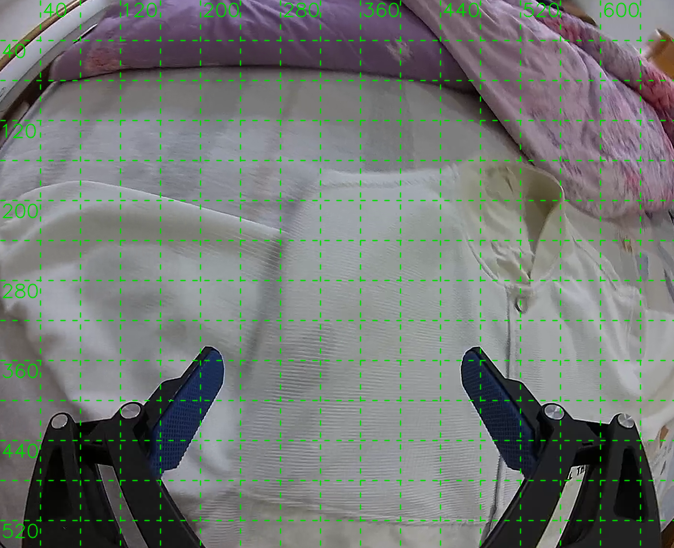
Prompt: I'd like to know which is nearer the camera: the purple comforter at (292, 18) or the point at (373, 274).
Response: The point at (373, 274)

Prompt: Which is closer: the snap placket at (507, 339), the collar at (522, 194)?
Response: The snap placket

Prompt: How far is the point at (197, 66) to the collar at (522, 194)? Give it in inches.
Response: 20.0 in

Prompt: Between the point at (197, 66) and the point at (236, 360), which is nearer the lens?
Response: The point at (236, 360)

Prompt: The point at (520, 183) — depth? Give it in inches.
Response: 12.2 in

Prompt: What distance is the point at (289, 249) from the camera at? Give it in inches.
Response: 9.0 in

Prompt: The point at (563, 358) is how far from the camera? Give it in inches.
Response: 9.4 in

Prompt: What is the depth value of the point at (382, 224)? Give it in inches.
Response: 9.8 in

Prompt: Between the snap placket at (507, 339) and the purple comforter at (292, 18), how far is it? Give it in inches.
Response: 19.2 in

